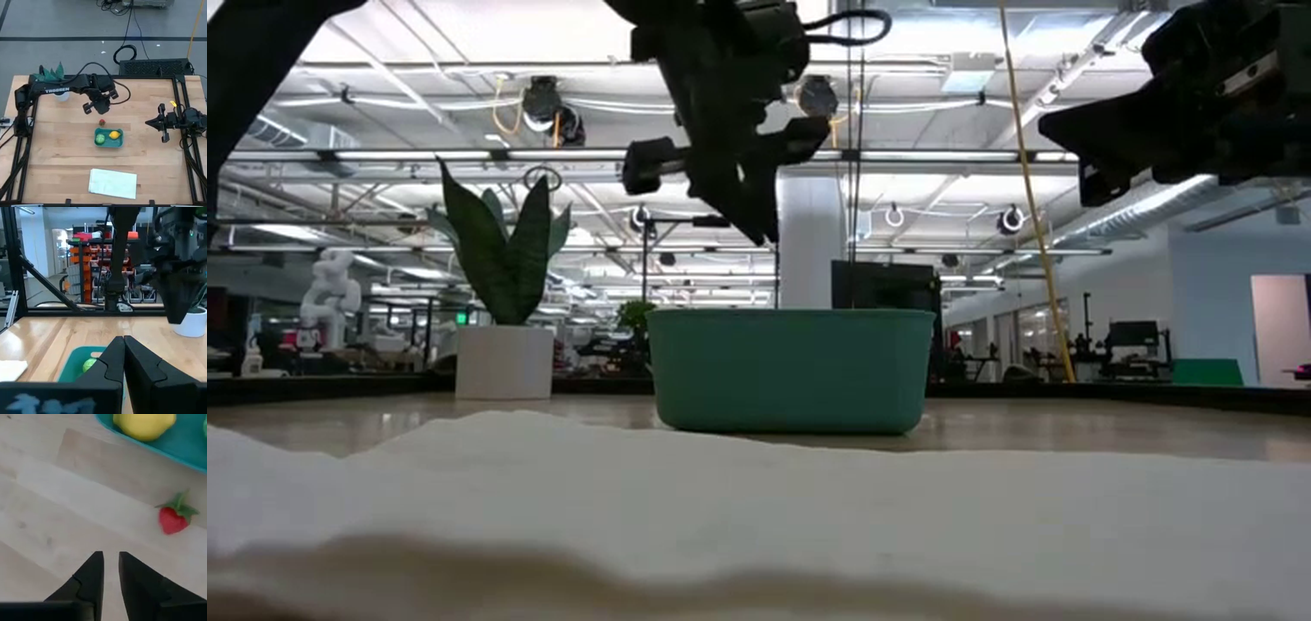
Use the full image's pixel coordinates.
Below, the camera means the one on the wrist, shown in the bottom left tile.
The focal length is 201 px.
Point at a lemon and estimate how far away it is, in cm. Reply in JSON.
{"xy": [145, 424], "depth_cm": 17.8}
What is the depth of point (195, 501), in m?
0.210
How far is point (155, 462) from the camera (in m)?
0.218
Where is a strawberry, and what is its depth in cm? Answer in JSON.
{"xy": [173, 516], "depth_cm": 19.1}
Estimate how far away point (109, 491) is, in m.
0.239
